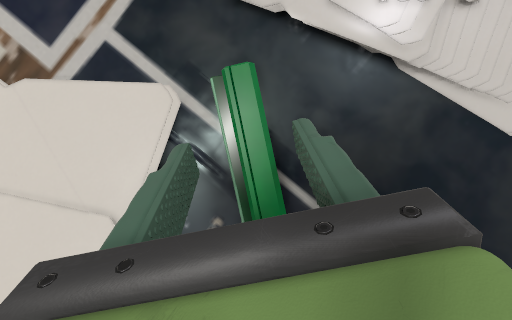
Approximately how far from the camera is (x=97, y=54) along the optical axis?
0.743ft

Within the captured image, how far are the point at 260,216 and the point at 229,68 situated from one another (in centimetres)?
11.0

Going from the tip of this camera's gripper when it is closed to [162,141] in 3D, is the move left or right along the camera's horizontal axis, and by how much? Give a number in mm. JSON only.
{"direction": "left", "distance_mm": 65}

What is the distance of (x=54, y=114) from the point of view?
22.3 cm

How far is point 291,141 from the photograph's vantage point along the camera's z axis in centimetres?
21.5

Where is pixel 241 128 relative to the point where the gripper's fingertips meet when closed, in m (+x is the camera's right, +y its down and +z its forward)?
(-0.003, -0.015, 0.019)

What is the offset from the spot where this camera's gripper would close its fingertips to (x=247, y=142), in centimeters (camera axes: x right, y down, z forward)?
(0.2, -0.5, 1.8)

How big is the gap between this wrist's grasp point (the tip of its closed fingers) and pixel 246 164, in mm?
21

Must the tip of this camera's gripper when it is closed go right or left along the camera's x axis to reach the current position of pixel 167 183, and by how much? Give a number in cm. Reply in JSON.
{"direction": "left", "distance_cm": 3.4}

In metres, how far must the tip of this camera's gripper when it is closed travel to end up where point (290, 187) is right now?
0.053

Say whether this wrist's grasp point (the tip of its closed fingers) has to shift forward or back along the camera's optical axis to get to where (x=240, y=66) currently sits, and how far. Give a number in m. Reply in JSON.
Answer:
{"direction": "forward", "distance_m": 0.020}

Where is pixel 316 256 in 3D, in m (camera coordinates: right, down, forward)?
(0.013, 0.021, 0.061)

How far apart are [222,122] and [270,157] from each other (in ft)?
0.152

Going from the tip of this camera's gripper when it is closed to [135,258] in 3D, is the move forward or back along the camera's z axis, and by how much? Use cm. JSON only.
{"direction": "back", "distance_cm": 11.3}

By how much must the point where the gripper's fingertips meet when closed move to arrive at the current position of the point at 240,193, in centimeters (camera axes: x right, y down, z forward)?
(-0.4, 3.3, 2.8)

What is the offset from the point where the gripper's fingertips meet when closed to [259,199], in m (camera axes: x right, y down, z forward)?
(0.010, 0.036, 0.017)

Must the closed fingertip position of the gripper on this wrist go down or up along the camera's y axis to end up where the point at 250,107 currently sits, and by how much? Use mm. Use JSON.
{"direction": "up", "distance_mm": 30}

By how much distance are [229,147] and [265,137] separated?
3.0 centimetres

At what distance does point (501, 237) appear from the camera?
0.204 m

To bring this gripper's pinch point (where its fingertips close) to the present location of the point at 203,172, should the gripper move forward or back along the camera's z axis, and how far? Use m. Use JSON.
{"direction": "forward", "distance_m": 0.033}
